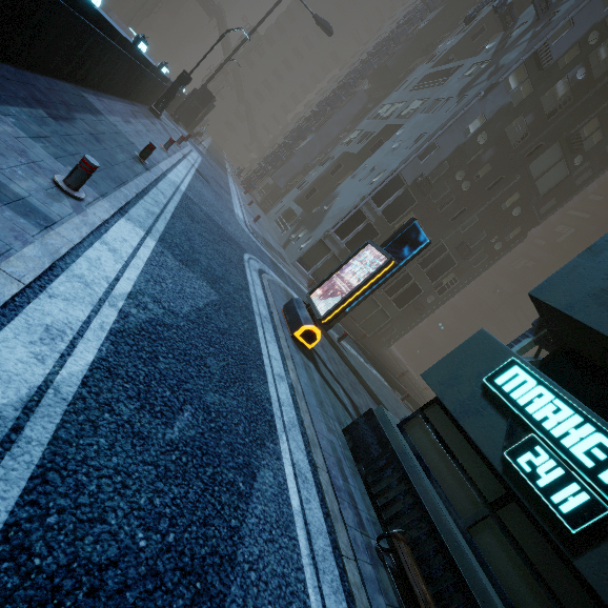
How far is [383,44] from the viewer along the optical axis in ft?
113

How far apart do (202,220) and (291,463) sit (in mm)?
8321

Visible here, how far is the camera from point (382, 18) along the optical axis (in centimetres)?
7471

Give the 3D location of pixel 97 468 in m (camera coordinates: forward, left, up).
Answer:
(2.45, 1.55, -1.23)

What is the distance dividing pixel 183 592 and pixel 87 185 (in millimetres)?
6035

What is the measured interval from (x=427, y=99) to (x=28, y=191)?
2665 centimetres

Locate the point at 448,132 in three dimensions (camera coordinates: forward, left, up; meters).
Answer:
(20.17, -8.44, 10.08)

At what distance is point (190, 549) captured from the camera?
2.60 m

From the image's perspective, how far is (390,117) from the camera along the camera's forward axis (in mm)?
26697

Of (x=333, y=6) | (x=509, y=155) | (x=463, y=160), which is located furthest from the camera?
(x=333, y=6)

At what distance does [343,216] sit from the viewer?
20960 millimetres

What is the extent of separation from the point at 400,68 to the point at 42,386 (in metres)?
39.8

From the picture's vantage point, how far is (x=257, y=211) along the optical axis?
2832 cm

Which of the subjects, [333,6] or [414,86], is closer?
[414,86]

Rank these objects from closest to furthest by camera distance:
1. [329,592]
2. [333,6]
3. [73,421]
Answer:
[73,421]
[329,592]
[333,6]

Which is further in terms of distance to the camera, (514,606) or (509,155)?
(509,155)

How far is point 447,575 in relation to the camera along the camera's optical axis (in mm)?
4546

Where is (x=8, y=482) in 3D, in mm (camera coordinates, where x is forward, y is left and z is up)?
(1955, 1783, -1077)

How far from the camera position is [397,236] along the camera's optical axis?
1286cm

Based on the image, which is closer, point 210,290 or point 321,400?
point 210,290

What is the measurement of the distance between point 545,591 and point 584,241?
5601 cm

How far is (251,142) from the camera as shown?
6823 centimetres

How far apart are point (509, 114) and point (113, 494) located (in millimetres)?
25894
